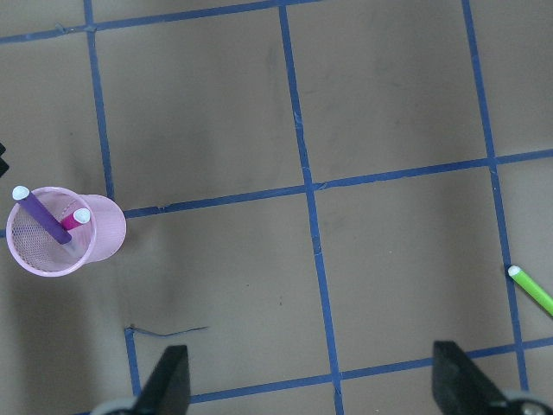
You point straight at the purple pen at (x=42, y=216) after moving 239 mm left and 24 mm up.
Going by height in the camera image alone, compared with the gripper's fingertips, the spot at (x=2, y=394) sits lower.
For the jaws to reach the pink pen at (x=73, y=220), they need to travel 217 mm left, 18 mm up and 244 mm forward.
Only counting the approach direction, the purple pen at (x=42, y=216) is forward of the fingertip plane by 229 mm.
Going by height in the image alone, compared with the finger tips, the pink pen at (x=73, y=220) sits higher.
